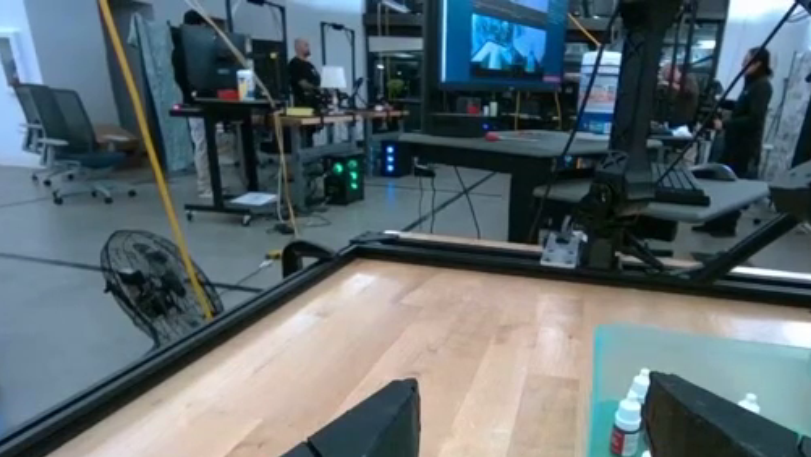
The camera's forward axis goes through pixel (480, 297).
Where in 3D space is the stray bottle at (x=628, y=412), relative to the camera? Use the camera axes x forward, y left, z up and give the answer in metres. Answer: (0.374, -0.106, -0.082)
